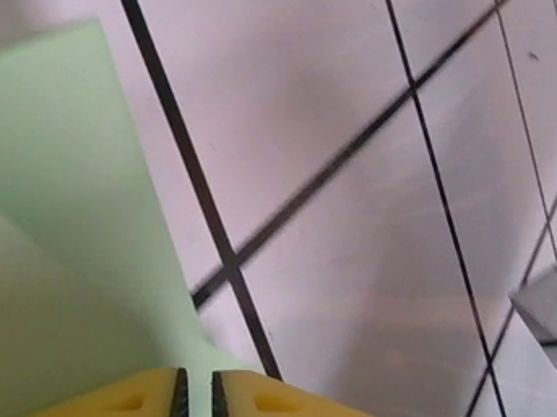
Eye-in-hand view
the surface at column 94, row 4 observed depth: 9.9 cm
measured distance the surface at column 291, row 46 to the surface at column 94, row 4: 5.6 cm
the surface at column 291, row 46 depth (from camera): 14.5 cm
farthest of the surface at column 403, row 0 and the surface at column 539, row 216: the surface at column 539, row 216
the surface at column 466, row 253 depth from viewpoint: 22.3 cm
measured depth of the surface at column 418, row 62: 20.2 cm
dist the surface at column 418, row 62 to the surface at column 539, row 216: 12.7 cm
